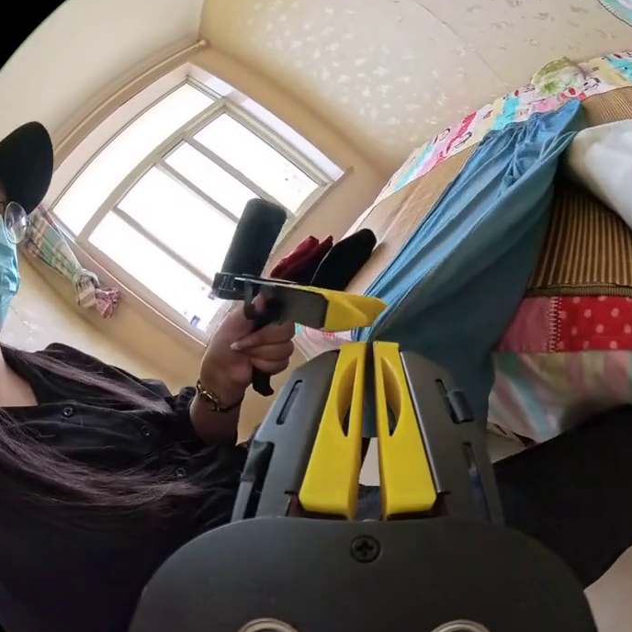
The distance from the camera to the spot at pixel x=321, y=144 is one hundred seventy-one centimetres.
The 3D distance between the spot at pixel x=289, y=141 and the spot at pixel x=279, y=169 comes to twenty-four centimetres.
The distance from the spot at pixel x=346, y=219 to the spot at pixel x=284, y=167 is sixty-seven centimetres.
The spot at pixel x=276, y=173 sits one hundred eighty-two centimetres from the camera.
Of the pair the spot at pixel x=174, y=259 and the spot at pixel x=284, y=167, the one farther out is the spot at pixel x=284, y=167.
